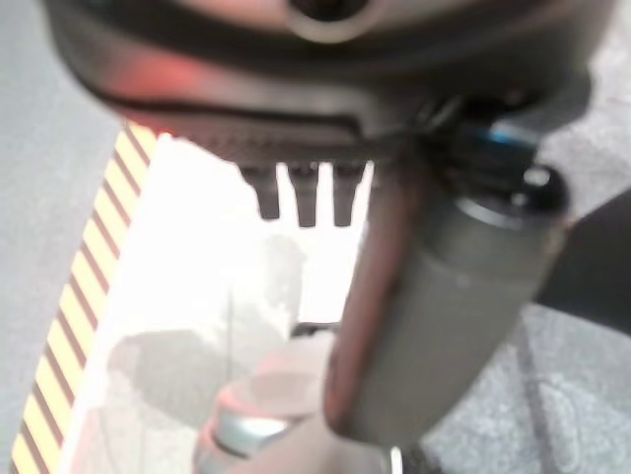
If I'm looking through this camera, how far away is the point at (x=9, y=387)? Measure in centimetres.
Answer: Roughly 44.5 cm.
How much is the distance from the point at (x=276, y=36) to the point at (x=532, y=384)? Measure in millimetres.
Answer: Roughly 578 mm.
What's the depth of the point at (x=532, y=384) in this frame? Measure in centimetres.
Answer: Roughly 45.9 cm.
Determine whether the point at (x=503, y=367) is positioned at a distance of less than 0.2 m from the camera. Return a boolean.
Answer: False
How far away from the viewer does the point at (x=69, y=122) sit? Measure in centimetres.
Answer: Roughly 53.6 cm.
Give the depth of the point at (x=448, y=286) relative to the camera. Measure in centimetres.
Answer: Roughly 4.8 cm.
